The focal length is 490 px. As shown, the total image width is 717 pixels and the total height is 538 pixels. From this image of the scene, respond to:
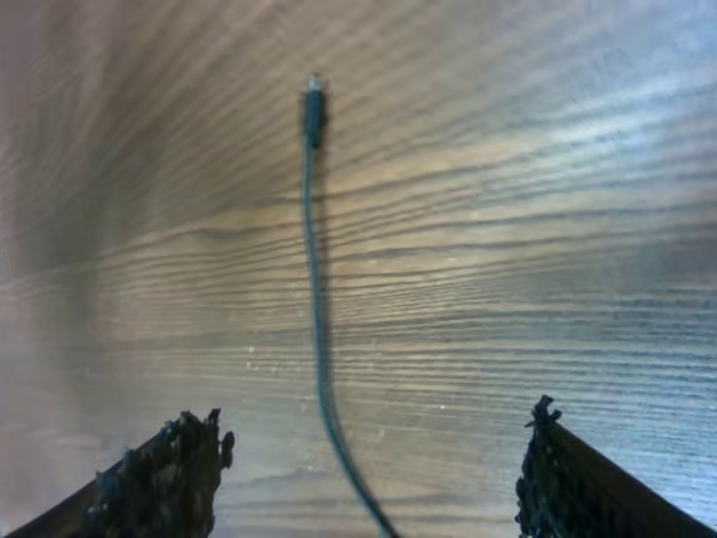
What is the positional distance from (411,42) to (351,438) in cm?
20.3

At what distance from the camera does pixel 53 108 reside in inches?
14.66

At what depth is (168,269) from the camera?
0.33 m

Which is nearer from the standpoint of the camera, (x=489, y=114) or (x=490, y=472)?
(x=489, y=114)

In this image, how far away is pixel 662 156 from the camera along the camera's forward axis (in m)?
0.16

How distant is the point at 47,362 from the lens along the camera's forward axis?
0.49 m

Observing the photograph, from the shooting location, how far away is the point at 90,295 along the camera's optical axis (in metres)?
0.41

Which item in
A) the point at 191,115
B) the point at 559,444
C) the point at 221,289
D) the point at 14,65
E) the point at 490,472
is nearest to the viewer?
the point at 559,444

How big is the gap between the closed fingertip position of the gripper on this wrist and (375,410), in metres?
0.17

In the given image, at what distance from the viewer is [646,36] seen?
0.15m

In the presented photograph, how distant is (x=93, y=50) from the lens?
1.068ft

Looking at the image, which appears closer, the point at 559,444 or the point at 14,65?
the point at 559,444

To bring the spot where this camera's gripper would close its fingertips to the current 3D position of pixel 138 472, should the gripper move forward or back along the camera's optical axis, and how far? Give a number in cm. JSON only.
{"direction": "back", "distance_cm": 2.5}

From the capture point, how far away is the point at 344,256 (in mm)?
244

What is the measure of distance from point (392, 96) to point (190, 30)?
13.6 centimetres

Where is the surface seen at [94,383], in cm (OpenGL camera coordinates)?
(-23.5, -10.2, -43.9)

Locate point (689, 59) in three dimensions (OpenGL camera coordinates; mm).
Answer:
(104, 66, -147)

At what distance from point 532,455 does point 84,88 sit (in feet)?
1.23

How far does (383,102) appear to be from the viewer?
212mm

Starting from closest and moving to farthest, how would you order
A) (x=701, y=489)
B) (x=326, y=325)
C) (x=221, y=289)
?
(x=701, y=489) → (x=326, y=325) → (x=221, y=289)

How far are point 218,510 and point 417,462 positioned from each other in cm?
20.0

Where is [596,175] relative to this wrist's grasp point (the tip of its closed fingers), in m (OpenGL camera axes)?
(0.082, 0.068, -0.075)

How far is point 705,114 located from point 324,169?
155mm

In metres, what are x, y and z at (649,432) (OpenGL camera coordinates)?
(0.111, -0.062, -0.179)

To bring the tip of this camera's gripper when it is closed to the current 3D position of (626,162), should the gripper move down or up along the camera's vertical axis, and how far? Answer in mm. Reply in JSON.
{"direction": "up", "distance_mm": 71}

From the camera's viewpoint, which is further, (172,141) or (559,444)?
(172,141)

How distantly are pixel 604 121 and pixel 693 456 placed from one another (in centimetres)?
12.6
